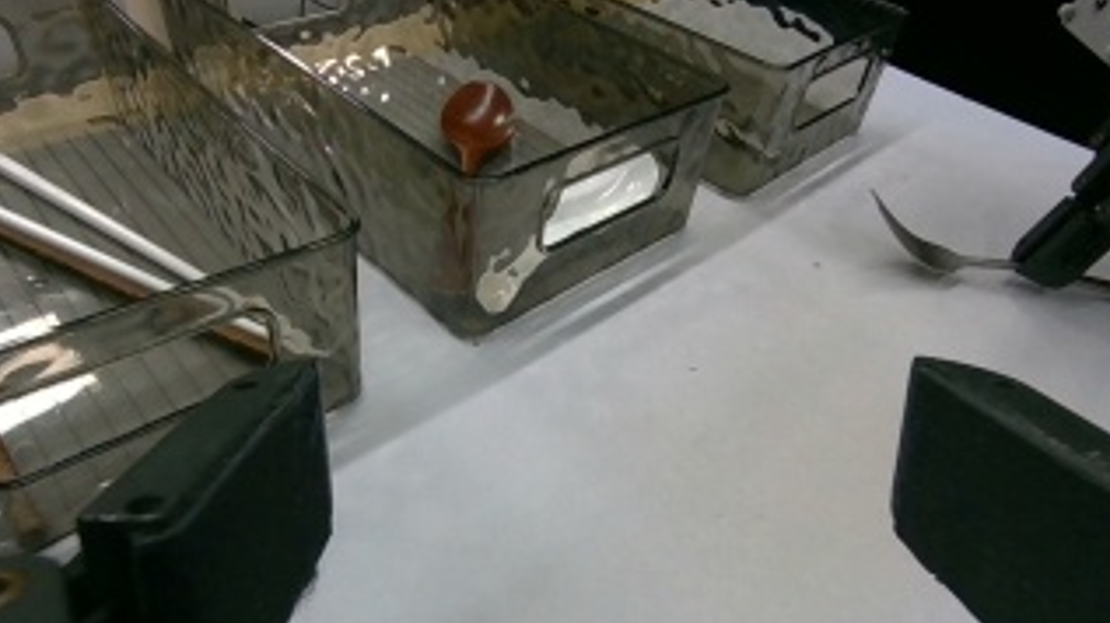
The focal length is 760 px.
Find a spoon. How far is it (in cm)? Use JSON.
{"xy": [477, 106], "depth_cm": 40.2}
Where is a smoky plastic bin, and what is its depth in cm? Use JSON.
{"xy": [334, 26], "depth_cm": 47.0}
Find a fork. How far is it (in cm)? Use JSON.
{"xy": [936, 257], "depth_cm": 38.5}
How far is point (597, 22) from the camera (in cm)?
38.3
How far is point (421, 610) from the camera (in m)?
0.227
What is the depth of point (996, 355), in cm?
34.8
